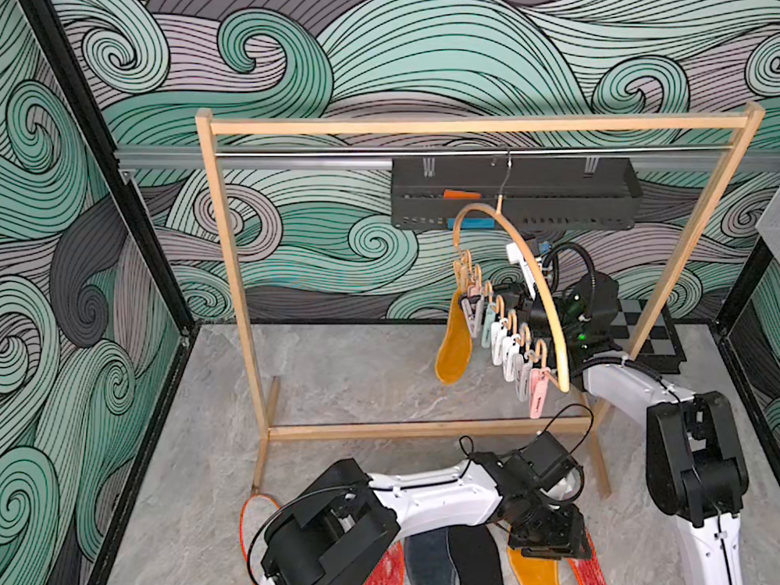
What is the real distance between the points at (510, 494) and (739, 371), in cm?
80.8
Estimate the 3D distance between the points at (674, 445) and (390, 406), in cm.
59.0
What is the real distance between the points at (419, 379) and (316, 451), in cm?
25.0
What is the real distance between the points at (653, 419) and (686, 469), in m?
0.065
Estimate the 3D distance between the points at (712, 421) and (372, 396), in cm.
64.1
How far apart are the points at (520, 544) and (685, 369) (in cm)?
57.3
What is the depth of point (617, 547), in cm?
91.6
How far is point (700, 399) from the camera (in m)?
0.648
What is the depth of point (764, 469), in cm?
101.3
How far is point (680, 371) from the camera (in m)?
1.145
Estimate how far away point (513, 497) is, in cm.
67.4
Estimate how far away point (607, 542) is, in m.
0.918
